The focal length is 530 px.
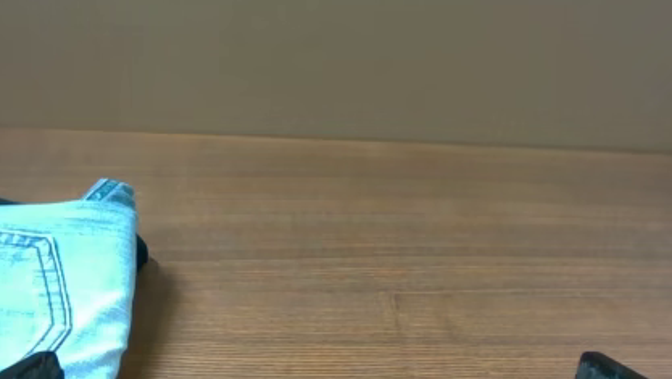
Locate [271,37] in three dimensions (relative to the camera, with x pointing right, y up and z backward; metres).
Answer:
(-0.069, 0.162, -0.561)

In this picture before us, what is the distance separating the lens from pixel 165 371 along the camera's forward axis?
0.31m

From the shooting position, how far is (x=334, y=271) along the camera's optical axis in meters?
0.40

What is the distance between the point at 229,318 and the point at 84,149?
1.012 ft

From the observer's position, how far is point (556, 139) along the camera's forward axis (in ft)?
2.13

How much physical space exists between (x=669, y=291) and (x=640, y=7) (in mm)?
326

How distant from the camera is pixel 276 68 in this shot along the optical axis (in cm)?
57.9

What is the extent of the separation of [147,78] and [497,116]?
15.97 inches

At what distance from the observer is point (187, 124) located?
60.4 centimetres

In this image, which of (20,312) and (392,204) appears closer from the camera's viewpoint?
(20,312)

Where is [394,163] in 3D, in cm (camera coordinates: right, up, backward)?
(6.3, 2.8, -57.7)

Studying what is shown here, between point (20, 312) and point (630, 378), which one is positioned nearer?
point (630, 378)

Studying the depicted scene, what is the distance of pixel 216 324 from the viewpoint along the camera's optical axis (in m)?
0.34

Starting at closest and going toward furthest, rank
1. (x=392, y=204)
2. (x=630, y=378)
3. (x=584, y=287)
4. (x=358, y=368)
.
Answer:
(x=630, y=378) → (x=358, y=368) → (x=584, y=287) → (x=392, y=204)

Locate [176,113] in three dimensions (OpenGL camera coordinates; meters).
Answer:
(-0.183, 0.087, -0.596)

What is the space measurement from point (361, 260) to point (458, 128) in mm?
280

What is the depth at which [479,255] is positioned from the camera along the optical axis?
0.44 meters

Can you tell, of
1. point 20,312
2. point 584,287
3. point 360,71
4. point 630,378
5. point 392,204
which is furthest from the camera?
point 360,71

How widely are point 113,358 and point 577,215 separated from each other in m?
0.43

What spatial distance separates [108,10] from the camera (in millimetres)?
534

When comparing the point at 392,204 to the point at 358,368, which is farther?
the point at 392,204

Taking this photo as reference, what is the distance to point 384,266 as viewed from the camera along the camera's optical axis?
0.41 meters

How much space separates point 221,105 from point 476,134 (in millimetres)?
305
